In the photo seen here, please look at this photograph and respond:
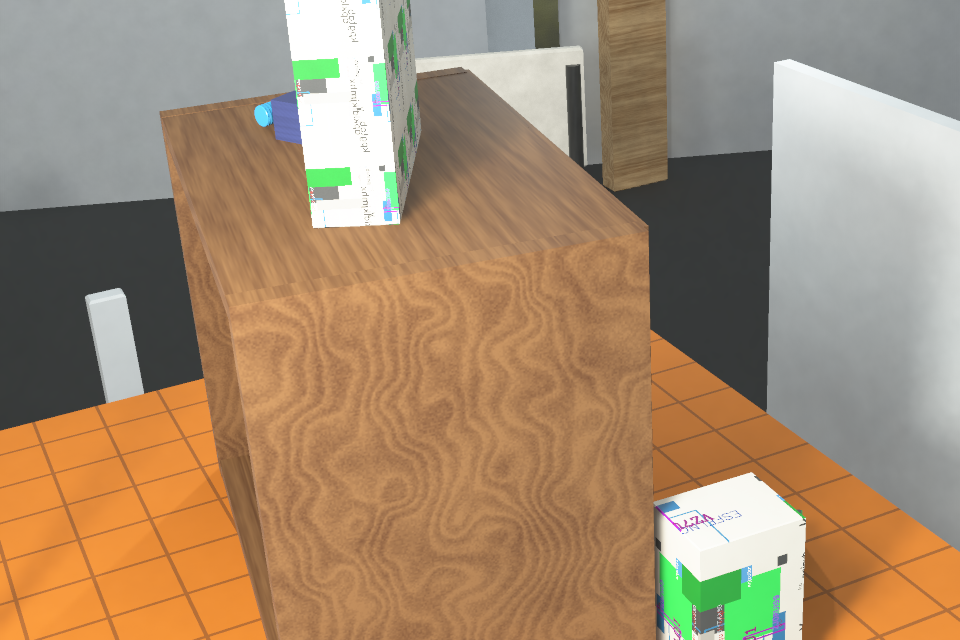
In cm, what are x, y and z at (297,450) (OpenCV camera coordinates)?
(-10.2, 7.3, 81.0)

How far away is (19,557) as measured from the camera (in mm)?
1128

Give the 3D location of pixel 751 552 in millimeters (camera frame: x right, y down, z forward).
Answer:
(166, 142, 891)

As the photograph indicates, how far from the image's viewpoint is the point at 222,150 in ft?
3.29

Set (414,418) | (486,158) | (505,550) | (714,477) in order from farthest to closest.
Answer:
1. (714,477)
2. (486,158)
3. (505,550)
4. (414,418)

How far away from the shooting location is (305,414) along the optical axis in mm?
803

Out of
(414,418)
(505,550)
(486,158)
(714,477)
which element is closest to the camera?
(414,418)

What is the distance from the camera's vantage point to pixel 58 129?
4.46 metres

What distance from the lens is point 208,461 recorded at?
1241mm

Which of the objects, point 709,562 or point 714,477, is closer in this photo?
point 709,562

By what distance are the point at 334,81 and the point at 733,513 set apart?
361 mm

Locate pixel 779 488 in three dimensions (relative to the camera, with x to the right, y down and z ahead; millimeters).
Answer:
(236, 133, 1144)

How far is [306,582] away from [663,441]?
456 millimetres

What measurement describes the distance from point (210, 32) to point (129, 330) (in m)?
2.29

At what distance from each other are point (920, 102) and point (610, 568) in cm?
396.6

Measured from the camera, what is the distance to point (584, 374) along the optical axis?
2.774 ft

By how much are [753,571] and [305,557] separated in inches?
10.89

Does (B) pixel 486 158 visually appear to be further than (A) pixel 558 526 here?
Yes

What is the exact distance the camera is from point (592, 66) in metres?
4.46

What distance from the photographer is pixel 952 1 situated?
14.525 ft

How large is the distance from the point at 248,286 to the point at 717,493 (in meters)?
0.34

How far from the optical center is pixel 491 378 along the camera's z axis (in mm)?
828
